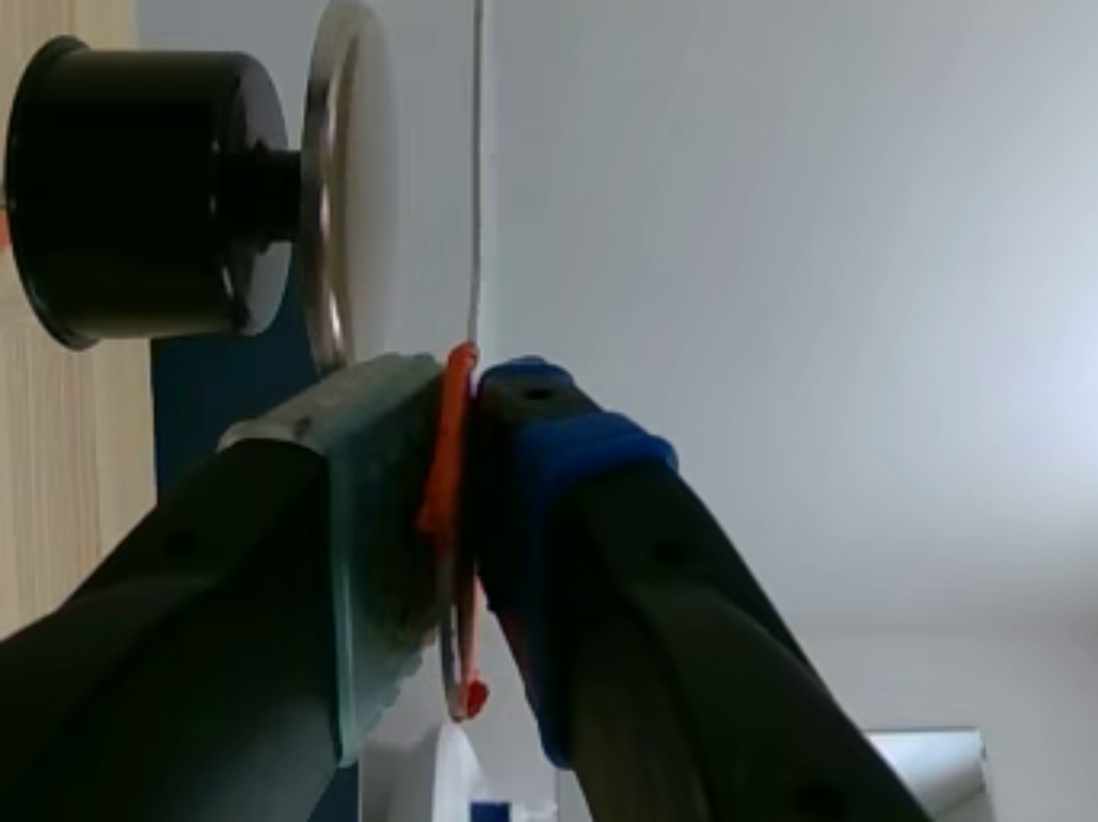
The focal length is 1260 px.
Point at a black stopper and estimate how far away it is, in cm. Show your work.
Position in the image: (155, 177)
Edges: (152, 52), (152, 334)
Apparent size = 334 - 52 = 282 px
Real size ≈ 3.5 cm
Depth = focal length × real size / apparent size = 1260 × 3.5 / 282 = 15.6 cm
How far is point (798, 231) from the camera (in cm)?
155.3
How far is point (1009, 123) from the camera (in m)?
1.380
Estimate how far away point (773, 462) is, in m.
2.098
